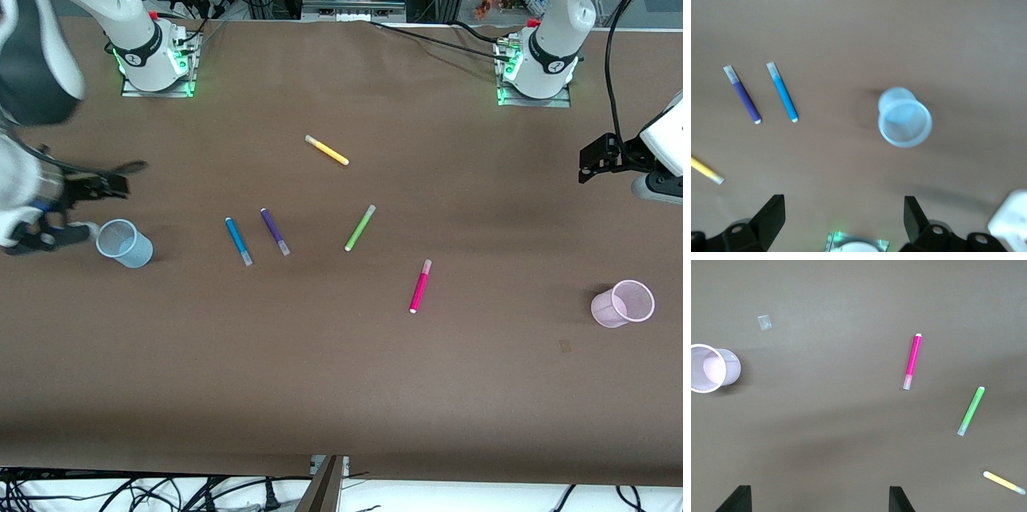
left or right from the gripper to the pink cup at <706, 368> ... Left
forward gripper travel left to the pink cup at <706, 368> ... 336 millimeters
